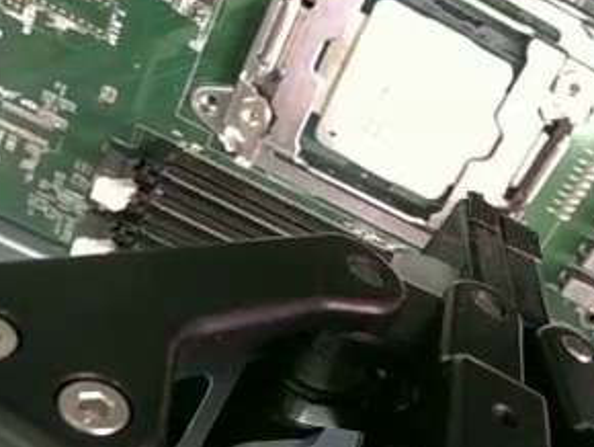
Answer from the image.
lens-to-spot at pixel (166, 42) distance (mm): 223
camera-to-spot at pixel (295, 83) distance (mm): 213
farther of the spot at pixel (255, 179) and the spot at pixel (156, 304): spot at pixel (255, 179)
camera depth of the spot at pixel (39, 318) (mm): 82
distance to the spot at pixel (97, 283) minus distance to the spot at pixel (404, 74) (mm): -116
